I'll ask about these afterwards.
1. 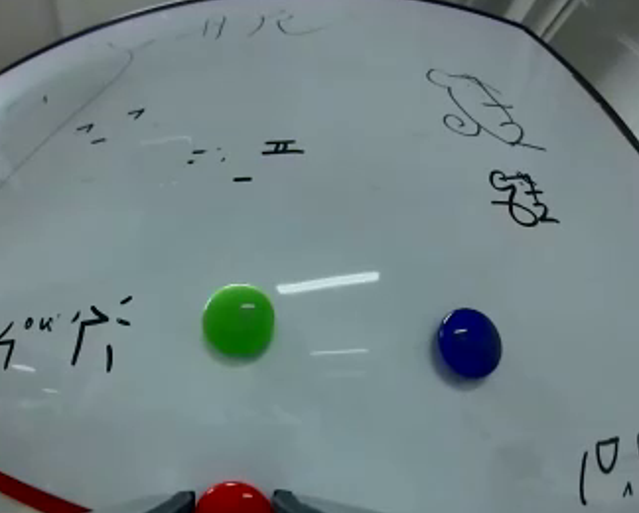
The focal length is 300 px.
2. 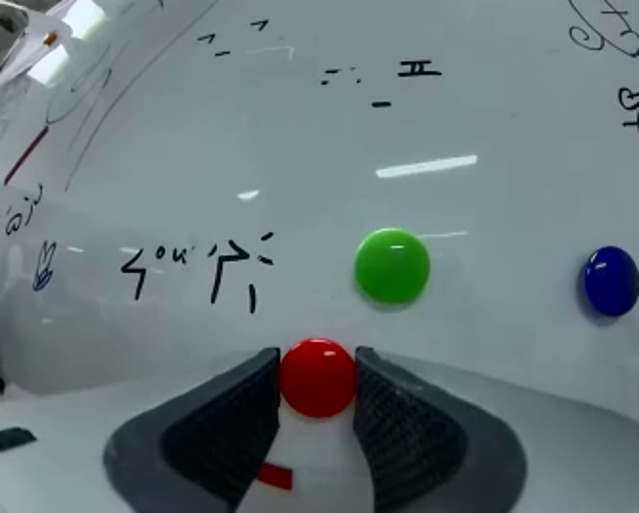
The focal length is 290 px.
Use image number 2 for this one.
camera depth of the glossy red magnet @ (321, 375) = 11.5cm.
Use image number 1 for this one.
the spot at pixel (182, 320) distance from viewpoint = 11.6cm.
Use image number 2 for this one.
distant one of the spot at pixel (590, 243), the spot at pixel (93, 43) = The spot at pixel (93, 43).
